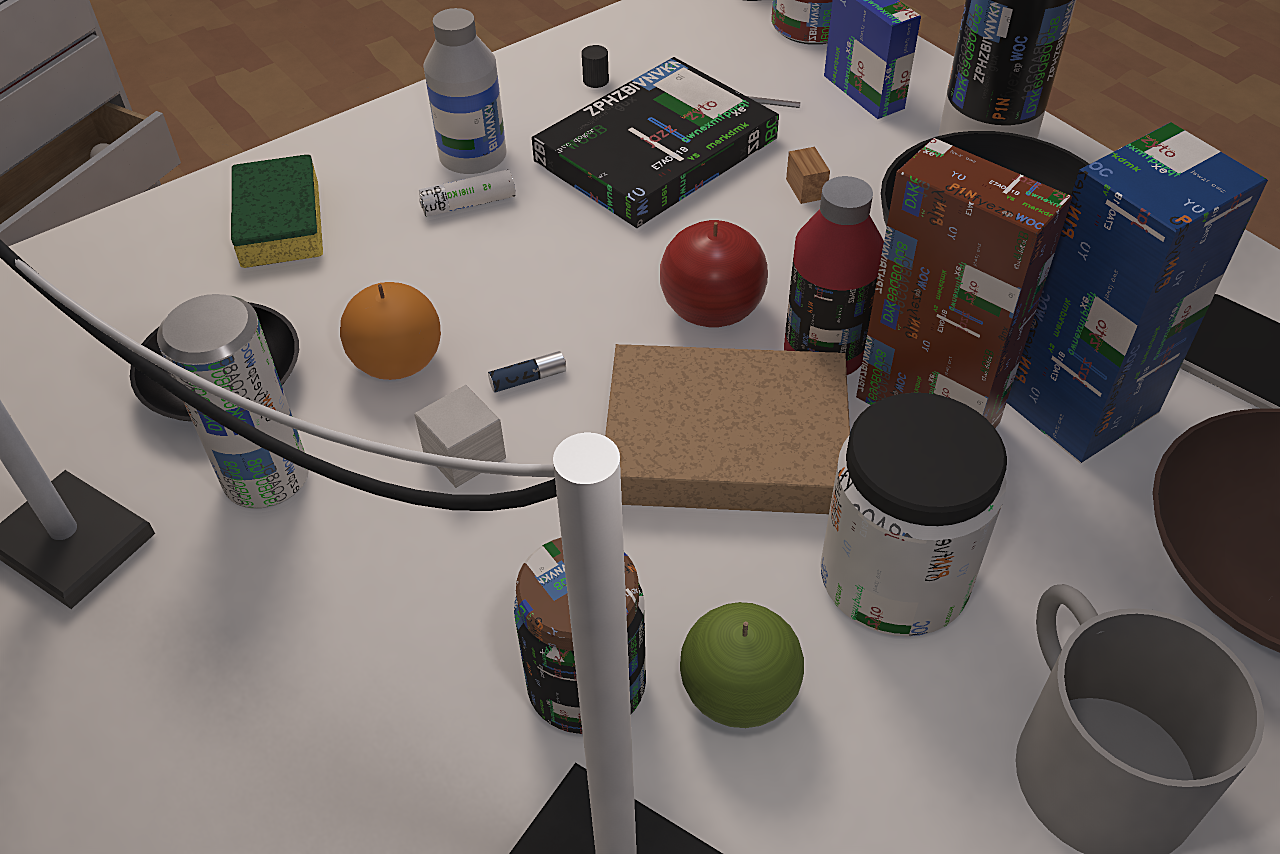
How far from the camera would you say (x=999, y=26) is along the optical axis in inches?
33.65

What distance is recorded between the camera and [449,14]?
87.9 cm

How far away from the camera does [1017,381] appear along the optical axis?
760 mm

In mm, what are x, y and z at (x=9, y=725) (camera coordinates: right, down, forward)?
(-335, 158, 640)

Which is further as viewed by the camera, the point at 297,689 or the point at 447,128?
the point at 447,128

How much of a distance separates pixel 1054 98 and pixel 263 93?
1.478 m

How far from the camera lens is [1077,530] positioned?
713mm

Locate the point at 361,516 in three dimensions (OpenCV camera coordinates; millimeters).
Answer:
(-168, 54, 727)

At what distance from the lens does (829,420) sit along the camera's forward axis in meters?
0.736

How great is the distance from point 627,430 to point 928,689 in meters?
0.230

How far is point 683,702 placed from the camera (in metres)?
0.643

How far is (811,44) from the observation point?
1.060 metres

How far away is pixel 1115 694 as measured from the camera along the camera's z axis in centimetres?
63.0

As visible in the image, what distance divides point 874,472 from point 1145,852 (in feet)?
0.721

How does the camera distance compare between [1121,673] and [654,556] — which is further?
[654,556]

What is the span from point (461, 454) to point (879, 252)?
0.281 m
